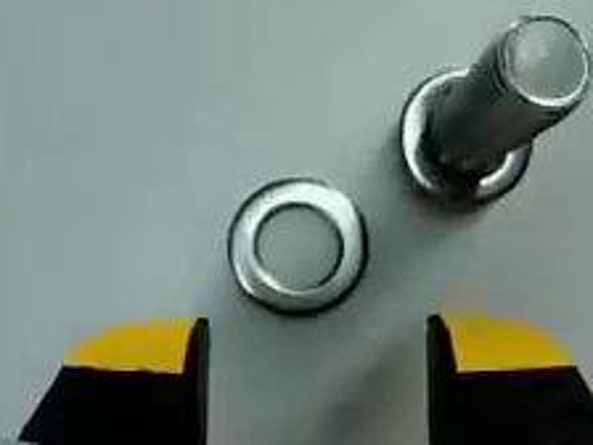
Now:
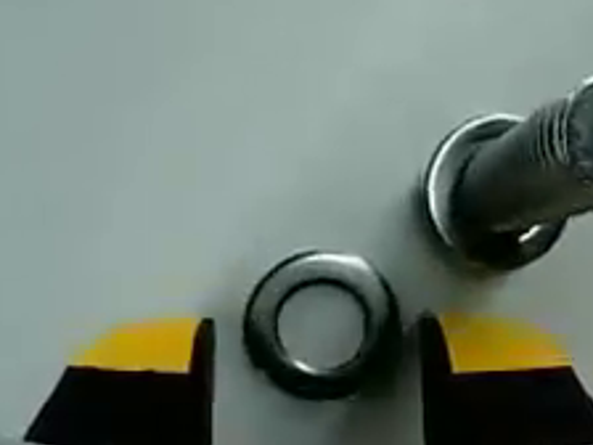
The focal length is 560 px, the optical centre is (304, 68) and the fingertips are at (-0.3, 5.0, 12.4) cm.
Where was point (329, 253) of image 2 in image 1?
[305, 180]
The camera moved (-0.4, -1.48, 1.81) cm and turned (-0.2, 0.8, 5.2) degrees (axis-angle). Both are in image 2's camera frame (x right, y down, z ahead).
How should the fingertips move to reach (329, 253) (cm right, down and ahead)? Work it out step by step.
Same point in image 1: (305, 180)
Lens distortion: small
Corrected for the turn = (305, 180) rotated by (0.2, -0.8, -5.2) degrees = (307, 178)
Parallax in y = 178 - 253 = -75 px
Pixels from centre = 178 - 68 = 110 px
Depth = (focal length · move down - pixels from centre · move ahead) / parallax = (560 · (-1.48) - 110 · 1.81) / (-75) = (-828.8 - 199.1) / (-75) = -1027.9 / (-75) = 13.7 cm
Right of the camera ≈ 0.6 cm
Down from the camera ≈ 4.7 cm
Offset = (right, down, depth) - fingertips = (0.6, 4.7, 13.7) - (-0.3, 5.0, 12.4) = (0.9, -0.3, 1.3) cm
Is that point where the fingertips would close? maybe
